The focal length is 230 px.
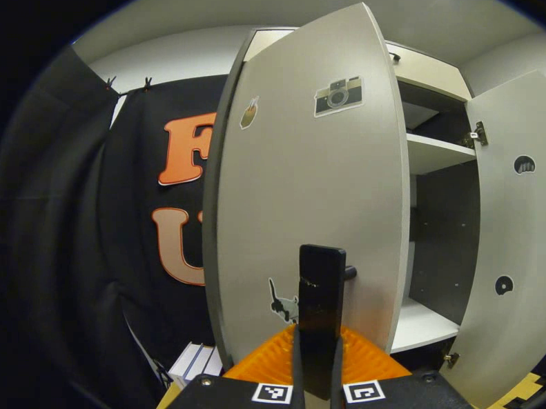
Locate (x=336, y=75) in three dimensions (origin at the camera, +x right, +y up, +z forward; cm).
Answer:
(5.0, 13.5, 16.3)

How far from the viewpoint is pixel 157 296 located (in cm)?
77.3

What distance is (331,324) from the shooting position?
0.320 feet

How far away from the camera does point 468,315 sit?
27.7 centimetres

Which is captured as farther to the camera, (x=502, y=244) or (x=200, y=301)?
(x=200, y=301)

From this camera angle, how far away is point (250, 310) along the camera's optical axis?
9.01 inches

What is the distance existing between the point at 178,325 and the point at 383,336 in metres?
0.97

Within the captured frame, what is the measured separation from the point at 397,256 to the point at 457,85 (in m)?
0.53

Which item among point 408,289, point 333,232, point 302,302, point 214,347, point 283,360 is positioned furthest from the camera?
point 408,289

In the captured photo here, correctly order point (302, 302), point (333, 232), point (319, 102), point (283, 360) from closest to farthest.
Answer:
point (283, 360), point (302, 302), point (333, 232), point (319, 102)

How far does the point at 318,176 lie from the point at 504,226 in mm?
393

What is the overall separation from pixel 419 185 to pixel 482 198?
288mm

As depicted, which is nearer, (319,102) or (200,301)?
(319,102)

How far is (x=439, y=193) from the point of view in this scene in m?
0.48

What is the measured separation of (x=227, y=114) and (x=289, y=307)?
1.060ft

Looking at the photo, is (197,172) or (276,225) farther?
(197,172)

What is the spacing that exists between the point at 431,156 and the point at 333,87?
362 mm

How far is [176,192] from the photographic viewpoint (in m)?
0.78

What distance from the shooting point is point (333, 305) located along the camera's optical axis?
3.90 inches

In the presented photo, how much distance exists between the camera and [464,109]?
1.081ft

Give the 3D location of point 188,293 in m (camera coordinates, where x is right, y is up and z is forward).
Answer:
(-0.354, -0.386, 0.770)

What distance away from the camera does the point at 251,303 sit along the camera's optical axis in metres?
0.23

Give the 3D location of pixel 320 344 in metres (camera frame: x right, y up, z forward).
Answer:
(0.023, -0.090, 0.099)
